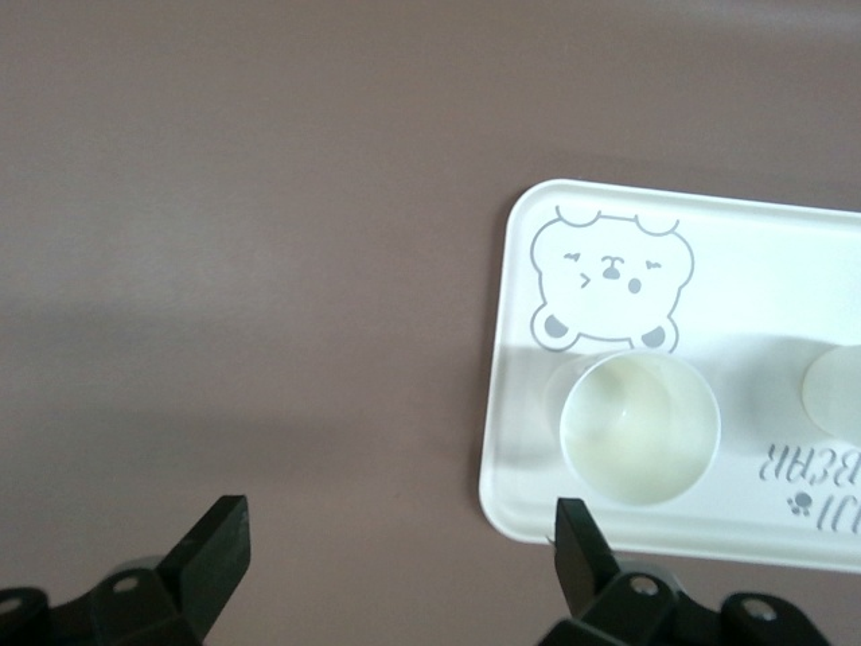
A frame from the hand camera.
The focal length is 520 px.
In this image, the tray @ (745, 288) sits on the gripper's right.
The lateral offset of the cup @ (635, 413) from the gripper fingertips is 136 millimetres to the right.
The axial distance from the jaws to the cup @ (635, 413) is 161 millimetres.
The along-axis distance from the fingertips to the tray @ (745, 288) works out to 170 millimetres.
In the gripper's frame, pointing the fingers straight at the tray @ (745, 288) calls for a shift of 207 millimetres to the right and 73 millimetres up.
